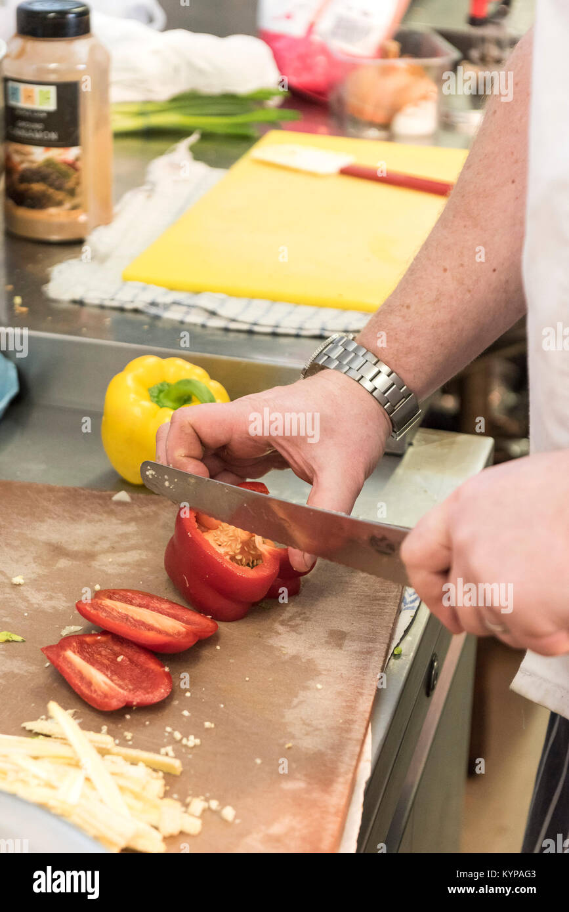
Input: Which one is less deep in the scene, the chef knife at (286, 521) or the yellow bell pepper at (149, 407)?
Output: the chef knife
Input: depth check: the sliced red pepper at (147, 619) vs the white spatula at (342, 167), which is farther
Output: The white spatula is more distant.
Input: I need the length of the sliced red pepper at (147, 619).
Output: About 3.8 inches.
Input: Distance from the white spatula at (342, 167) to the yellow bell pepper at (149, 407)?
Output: It's about 21.4 inches.
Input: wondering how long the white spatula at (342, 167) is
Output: It's 8.8 inches long.
